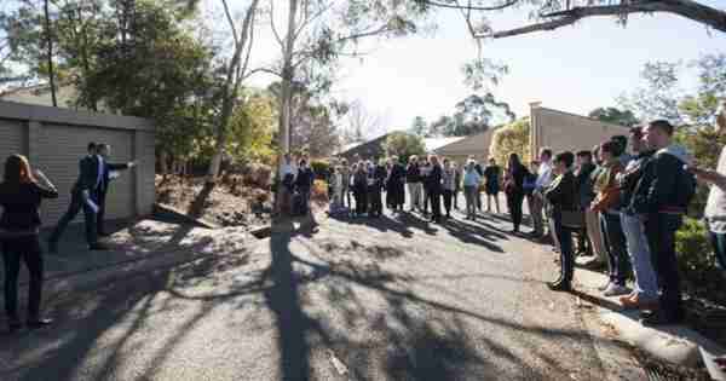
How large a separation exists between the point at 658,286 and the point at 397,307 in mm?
2662

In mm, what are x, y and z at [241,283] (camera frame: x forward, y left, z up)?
(5527, 1652, -1266)

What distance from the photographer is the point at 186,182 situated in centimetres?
1477

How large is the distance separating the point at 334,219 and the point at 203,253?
4.96 metres

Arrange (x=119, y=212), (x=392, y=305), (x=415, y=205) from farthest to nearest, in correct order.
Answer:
(x=415, y=205), (x=119, y=212), (x=392, y=305)

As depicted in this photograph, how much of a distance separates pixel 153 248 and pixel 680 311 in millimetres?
7833

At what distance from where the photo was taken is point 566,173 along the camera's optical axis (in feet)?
17.4

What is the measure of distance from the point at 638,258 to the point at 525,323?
4.85 feet

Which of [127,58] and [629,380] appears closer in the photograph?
[629,380]

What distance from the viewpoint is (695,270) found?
4.98 metres

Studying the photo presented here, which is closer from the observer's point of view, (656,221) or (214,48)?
(656,221)

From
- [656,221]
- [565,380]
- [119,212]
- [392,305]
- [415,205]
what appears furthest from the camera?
[415,205]

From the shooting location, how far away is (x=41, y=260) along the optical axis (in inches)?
162

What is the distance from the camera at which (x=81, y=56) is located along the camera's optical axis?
498 inches

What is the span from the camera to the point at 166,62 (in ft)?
38.8

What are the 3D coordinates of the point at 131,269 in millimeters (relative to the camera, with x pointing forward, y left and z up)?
(6262, 3566, -1210)

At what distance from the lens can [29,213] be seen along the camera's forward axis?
4012 millimetres

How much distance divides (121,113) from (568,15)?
11.9 meters

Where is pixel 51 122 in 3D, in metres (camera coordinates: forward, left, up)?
(8.76, 6.71, 1.46)

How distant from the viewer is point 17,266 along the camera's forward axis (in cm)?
397

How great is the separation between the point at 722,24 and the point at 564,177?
2.29m

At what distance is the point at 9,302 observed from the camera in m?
3.90

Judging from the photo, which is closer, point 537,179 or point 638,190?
point 638,190
